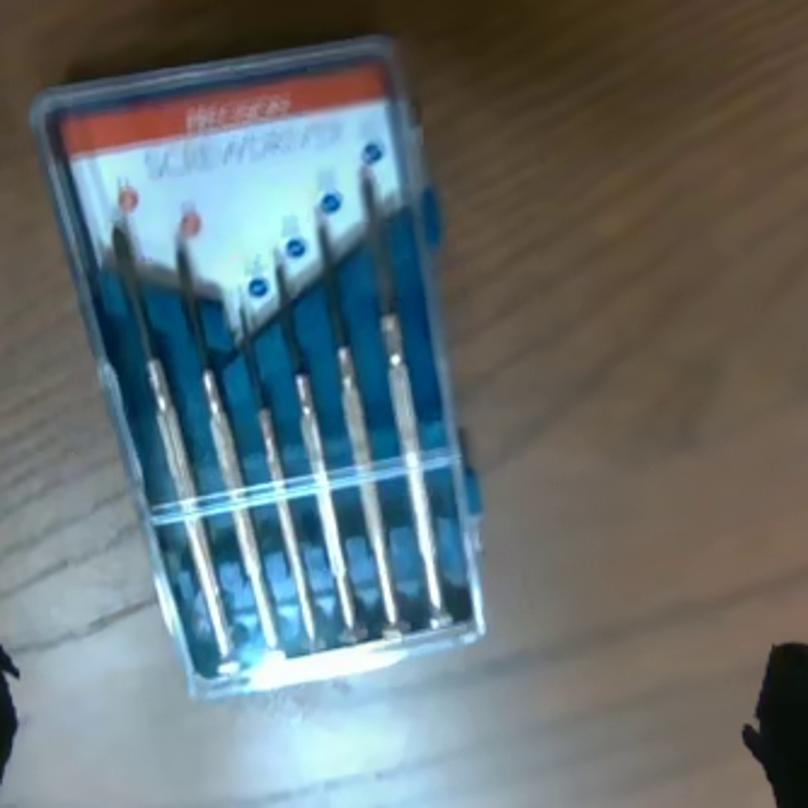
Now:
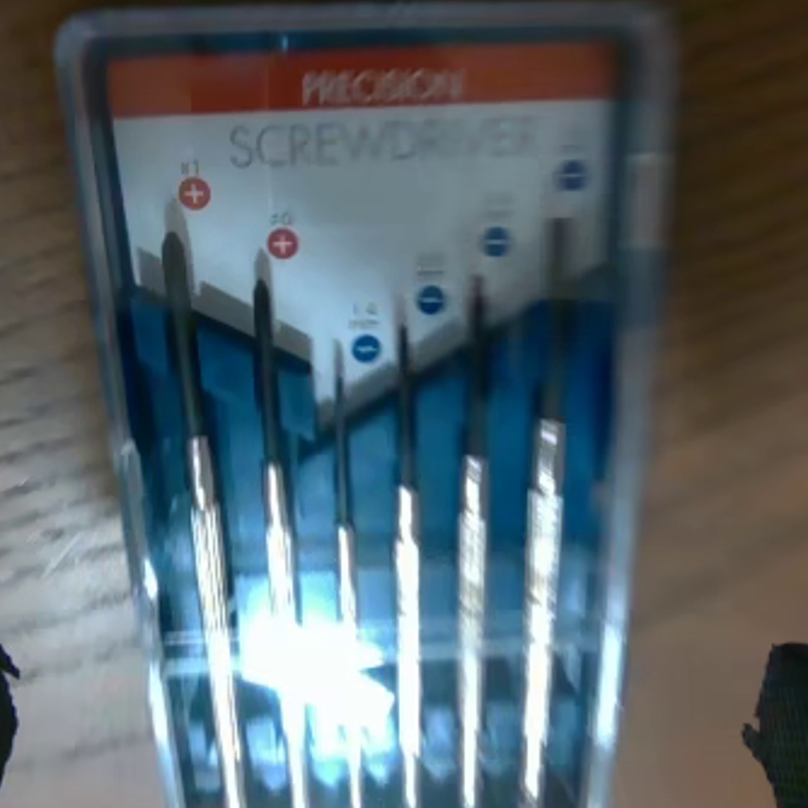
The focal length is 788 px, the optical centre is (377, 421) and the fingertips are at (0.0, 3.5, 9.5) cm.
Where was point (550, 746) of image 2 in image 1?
[440, 561]
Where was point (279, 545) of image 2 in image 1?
[221, 427]
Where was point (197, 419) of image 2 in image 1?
[151, 348]
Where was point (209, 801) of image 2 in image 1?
[203, 639]
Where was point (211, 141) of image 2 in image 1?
[134, 164]
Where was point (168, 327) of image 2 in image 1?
[123, 290]
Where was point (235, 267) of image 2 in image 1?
[162, 244]
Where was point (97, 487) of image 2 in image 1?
[93, 417]
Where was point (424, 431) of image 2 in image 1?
[304, 337]
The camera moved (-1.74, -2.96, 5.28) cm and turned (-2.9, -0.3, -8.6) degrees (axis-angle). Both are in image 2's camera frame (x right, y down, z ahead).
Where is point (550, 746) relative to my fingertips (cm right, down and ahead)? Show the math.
Same point in image 1: (440, 561)
Lens distortion: small
With the camera's turn undone = (440, 561) rotated by (2.9, 0.3, 8.6) degrees = (425, 528)
Parallax in y = 528 - 746 = -218 px
Pixels from centre = 528 - 421 = 107 px
Depth = (focal length * move down - pixels from centre * move ahead) / parallax = (788 * (-2.96) - 107 * 5.28) / (-218) = (-2332.48 - 564.96) / (-218) = -2897.44 / (-218) = 13.3 cm
Right of the camera = (x - centre x) * depth / focal length = (550 - 377) * 13.3 / 788 = 2.9 cm
Down from the camera = (y - centre y) * depth / focal length = (746 - 421) * 13.3 / 788 = 5.5 cm
Offset = (right, down, depth) - fingertips = (2.9, 5.5, 13.3) - (0.0, 3.5, 9.5) = (2.9, 2.0, 3.8) cm
Would closing now pinch that exact spot? no
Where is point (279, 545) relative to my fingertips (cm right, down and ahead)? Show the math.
Same point in image 1: (221, 427)
Lens distortion: small
With the camera's turn undone = (221, 427) rotated by (2.9, 0.3, 8.6) degrees = (229, 364)
Parallax in y = 364 - 545 = -181 px
Pixels from centre = 364 - 421 = -57 px
Depth = (focal length * move down - pixels from centre * move ahead) / parallax = (788 * (-2.96) - (-57) * 5.28) / (-181) = (-2332.48 - (-300.96)) / (-181) = -2031.52 / (-181) = 11.2 cm
Right of the camera = (x - centre x) * depth / focal length = (279 - 377) * 11.2 / 788 = -1.4 cm
Down from the camera = (y - centre y) * depth / focal length = (545 - 421) * 11.2 / 788 = 1.8 cm
Offset = (right, down, depth) - fingertips = (-1.4, 1.8, 11.2) - (0.0, 3.5, 9.5) = (-1.4, -1.7, 1.7) cm
Would closing now pinch that exact spot? no
